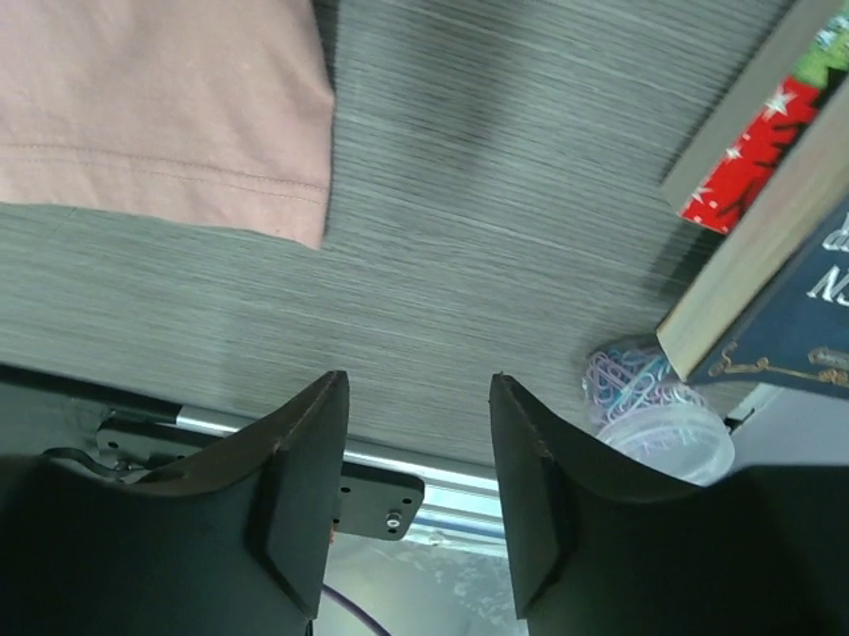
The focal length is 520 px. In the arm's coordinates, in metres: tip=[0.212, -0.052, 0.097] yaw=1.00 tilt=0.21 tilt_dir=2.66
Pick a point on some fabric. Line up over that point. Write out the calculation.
Fabric: at (183, 111)
Where the gripper would land: (424, 232)
Error right in the image: about -0.084 m
Error up in the image: about 0.052 m
Image right, in the arm's axes = (cos(yaw), sin(yaw)) = (cos(1.00), sin(1.00)) = (0.540, 0.841)
Image up, in the arm's axes = (-sin(yaw), cos(yaw)) = (-0.841, 0.540)
Move = error right * image right + error up * image up = -0.084 * (0.540, 0.841) + 0.052 * (-0.841, 0.540) = (-0.089, -0.043) m
Goal = tip + move = (0.212, -0.052) + (-0.089, -0.043) = (0.123, -0.095) m
Distance to move = sqrt((-0.089)^2 + (-0.043)^2) = 0.099 m
Lined up already (within 0.02 m)? 0.099 >= 0.02, so no
